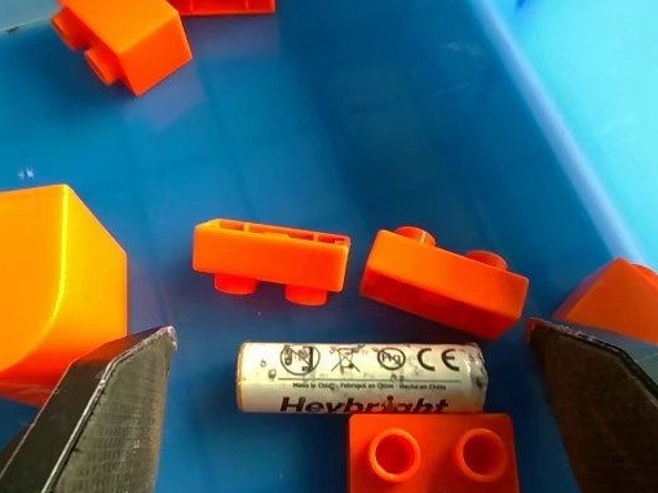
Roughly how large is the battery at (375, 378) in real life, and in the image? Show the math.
True size ~ 4.7 cm
Edge pixels: (237, 377), (486, 379)
Size in pixels = sqrt((486 - 237)**2 + (379 - 377)**2) = 249 px
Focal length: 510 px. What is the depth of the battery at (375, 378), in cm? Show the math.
Depth = focal length * true size / size in pixels = 510 * 4.7 / 249 = 9.6 cm
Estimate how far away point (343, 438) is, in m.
0.104
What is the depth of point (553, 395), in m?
0.090
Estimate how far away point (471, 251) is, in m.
0.109
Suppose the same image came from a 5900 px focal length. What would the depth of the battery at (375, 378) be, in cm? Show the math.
Depth = focal length * true size / size in pixels = 5900 * 4.7 / 249 = 111.4 cm
